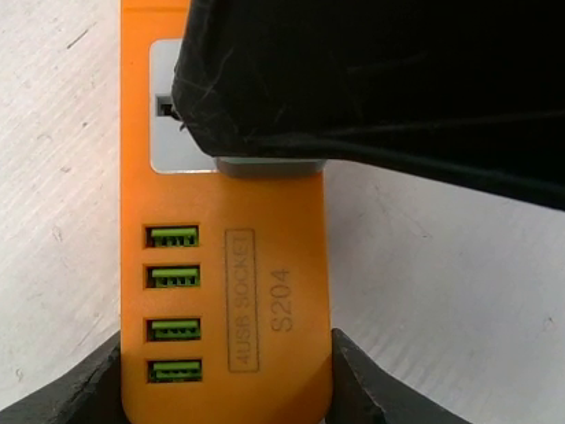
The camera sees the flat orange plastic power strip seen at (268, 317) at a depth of 12.1 cm.
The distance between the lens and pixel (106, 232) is 15.8 cm.
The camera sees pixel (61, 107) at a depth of 17.0 cm.
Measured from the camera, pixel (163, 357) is 11.8 cm away.
